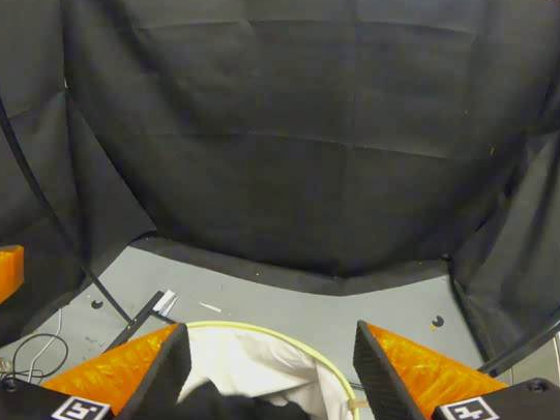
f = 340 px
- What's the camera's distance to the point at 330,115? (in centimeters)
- 79.5 centimeters.
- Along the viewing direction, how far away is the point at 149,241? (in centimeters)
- 113.6 centimeters.
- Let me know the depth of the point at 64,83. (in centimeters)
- 79.8 centimeters.
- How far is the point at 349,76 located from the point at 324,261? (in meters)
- 0.646 meters.
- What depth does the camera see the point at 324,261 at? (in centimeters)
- 106.0 centimeters.
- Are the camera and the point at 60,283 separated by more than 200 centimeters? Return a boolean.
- False
